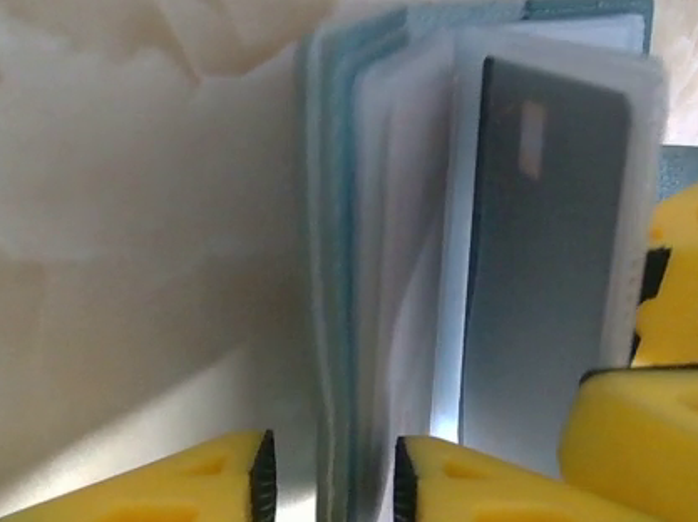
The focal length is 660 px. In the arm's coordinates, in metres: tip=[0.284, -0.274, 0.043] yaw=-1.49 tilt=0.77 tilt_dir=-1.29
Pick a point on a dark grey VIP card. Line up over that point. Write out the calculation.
Dark grey VIP card: at (551, 158)
Spot straight below the gripper: (222, 388)
Error right in the picture ≈ 0.044 m
Error up in the picture ≈ 0.040 m
Picture right, in the arm's axes = (cos(yaw), sin(yaw)) = (cos(-1.49), sin(-1.49)) = (0.081, -0.997)
Picture up, in the arm's axes = (-sin(yaw), cos(yaw)) = (0.997, 0.081)
Move = error right · picture right + error up · picture up = 0.044 · (0.081, -0.997) + 0.040 · (0.997, 0.081) = (0.043, -0.041) m
Target = tip + move = (0.284, -0.274) + (0.043, -0.041) = (0.327, -0.315) m
Length of the move = √(0.043² + (-0.041)²) = 0.059 m
Lined up to begin with (within 0.02 m)? 0.059 ≥ 0.02, so no
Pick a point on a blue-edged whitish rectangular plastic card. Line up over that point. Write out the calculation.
Blue-edged whitish rectangular plastic card: at (399, 99)
Spot straight below the gripper: (222, 388)
Error right in the picture ≈ 0.025 m
Error up in the picture ≈ 0.049 m
Picture right, in the arm's axes = (cos(yaw), sin(yaw)) = (cos(-1.49), sin(-1.49)) = (0.081, -0.997)
Picture up, in the arm's axes = (-sin(yaw), cos(yaw)) = (0.997, 0.081)
Move = error right · picture right + error up · picture up = 0.025 · (0.081, -0.997) + 0.049 · (0.997, 0.081) = (0.051, -0.021) m
Target = tip + move = (0.284, -0.274) + (0.051, -0.021) = (0.335, -0.295) m
Length of the move = √(0.051² + (-0.021)²) = 0.055 m
Lined up to begin with (within 0.02 m)? 0.055 ≥ 0.02, so no
